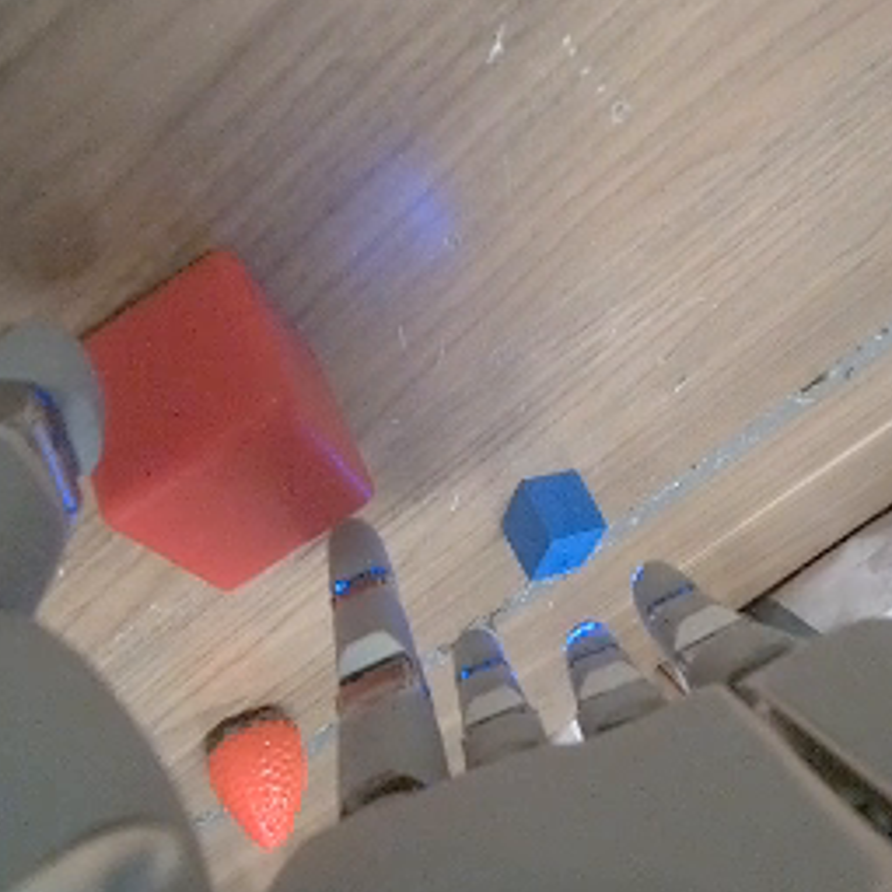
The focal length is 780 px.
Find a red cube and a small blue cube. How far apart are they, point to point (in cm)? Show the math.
Red cube: pixel (218, 425), depth ≈ 14.0 cm
Small blue cube: pixel (557, 526), depth ≈ 27.4 cm
Gap in the image plane ≈ 7.4 cm
Depth gap = 27.4 - 14.0 = 13.4 cm
Distance = √(gap in the image plane² + depth gap²) = √(7.4² + 13.4²) = 15.3 cm
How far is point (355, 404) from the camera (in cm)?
20.8
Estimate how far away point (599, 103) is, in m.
0.169
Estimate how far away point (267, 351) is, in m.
0.144
